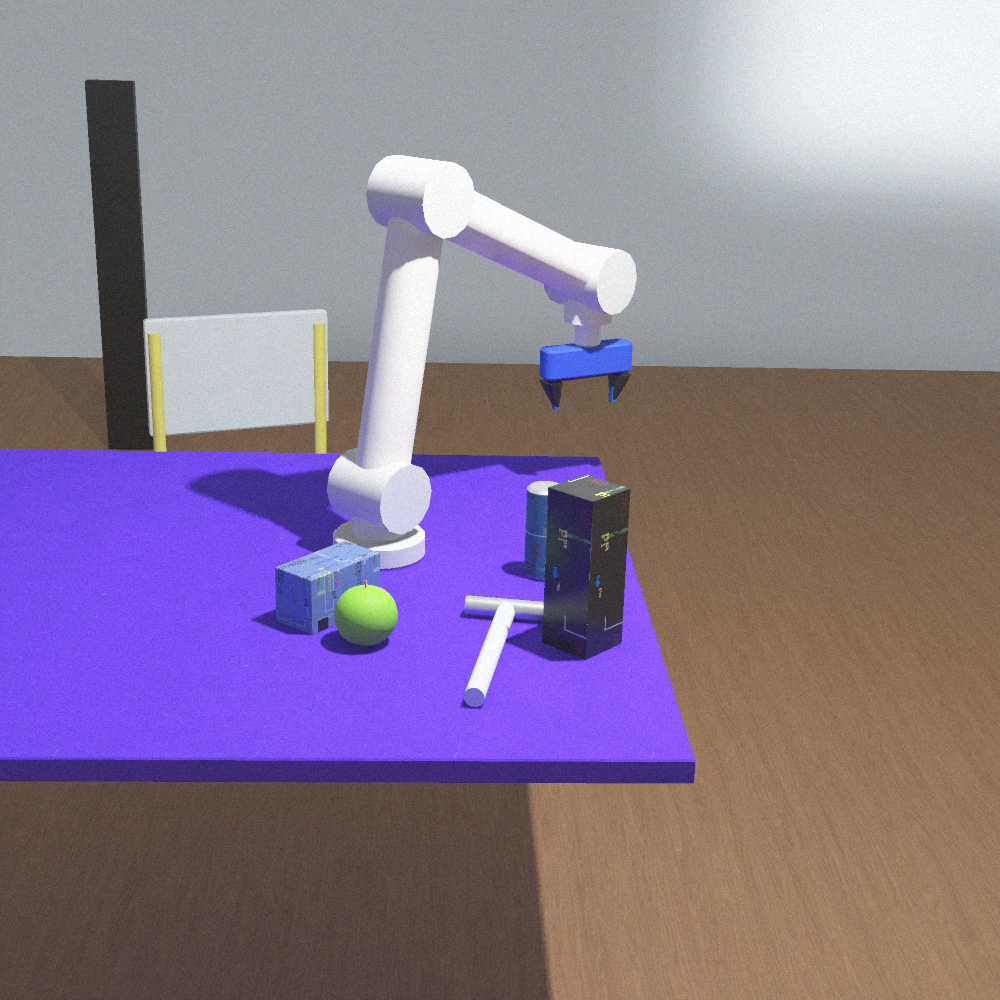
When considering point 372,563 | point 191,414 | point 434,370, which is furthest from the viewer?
point 434,370

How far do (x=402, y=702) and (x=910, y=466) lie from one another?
384.7 cm

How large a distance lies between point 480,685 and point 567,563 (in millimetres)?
205

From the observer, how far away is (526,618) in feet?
6.488

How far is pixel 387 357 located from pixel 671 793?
1.417 metres

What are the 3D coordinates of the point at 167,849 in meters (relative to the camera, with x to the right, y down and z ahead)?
(-0.639, 0.672, 2.890)

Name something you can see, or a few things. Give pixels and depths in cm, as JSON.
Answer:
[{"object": "hammer", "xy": [495, 637], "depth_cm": 187.6}]

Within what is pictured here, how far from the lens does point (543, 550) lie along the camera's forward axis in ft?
6.879

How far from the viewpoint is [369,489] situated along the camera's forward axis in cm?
210.7

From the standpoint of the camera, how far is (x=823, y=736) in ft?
11.103

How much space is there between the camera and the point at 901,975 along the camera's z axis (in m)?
2.582

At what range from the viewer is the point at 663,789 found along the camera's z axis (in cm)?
314.8

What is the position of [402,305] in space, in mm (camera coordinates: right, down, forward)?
(-135, -268, 2075)

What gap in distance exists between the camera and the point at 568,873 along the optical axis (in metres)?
2.848

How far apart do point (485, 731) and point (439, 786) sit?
1481mm

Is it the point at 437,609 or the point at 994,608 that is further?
the point at 994,608

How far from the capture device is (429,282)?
2.083 metres

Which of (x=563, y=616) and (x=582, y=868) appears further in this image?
(x=582, y=868)
